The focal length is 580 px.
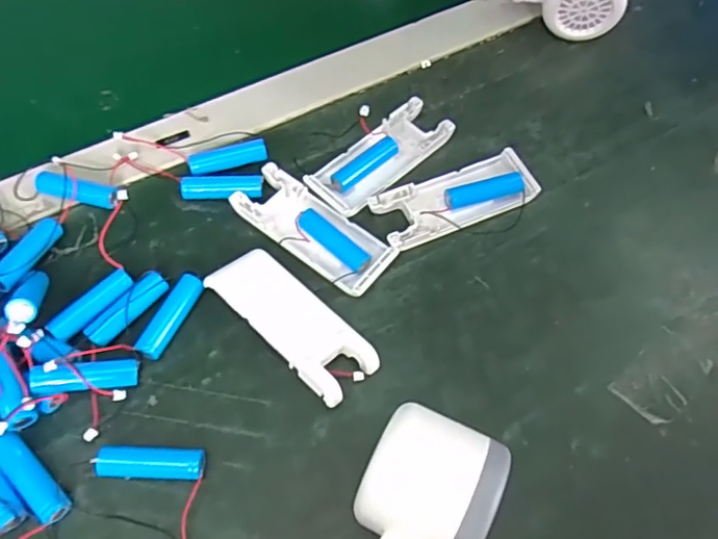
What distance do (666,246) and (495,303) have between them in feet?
0.391

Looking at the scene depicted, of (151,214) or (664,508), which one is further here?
(151,214)

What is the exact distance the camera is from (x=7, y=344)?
0.959ft

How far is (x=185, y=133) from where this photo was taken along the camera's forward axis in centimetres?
39.7

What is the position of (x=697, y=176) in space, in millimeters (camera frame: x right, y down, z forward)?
(230, -63, 393)

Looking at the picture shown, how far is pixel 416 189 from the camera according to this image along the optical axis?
1.229 ft

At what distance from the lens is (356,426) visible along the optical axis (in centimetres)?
30.7

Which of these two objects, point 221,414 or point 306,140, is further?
point 306,140

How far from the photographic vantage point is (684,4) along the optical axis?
47.6 cm

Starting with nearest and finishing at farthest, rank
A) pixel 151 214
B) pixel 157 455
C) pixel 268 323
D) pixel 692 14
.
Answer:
pixel 157 455
pixel 268 323
pixel 151 214
pixel 692 14

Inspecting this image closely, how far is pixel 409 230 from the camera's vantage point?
0.357 m

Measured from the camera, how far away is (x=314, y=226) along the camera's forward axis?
0.354 m

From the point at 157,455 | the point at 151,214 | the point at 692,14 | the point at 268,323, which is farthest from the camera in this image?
the point at 692,14

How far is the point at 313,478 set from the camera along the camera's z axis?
0.293m

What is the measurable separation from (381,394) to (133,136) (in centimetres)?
23.4

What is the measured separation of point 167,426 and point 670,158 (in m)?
0.365

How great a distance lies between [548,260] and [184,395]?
0.228 m

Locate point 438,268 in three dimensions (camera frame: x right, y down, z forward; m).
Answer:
(0.049, 0.000, 0.355)

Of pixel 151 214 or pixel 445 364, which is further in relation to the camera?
pixel 151 214

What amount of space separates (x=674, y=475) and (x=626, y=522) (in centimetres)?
3.8

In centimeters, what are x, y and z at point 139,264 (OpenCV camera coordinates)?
(-13.1, -0.3, 34.7)

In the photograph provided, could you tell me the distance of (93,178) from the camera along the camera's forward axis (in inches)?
14.46

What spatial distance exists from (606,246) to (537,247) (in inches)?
1.73
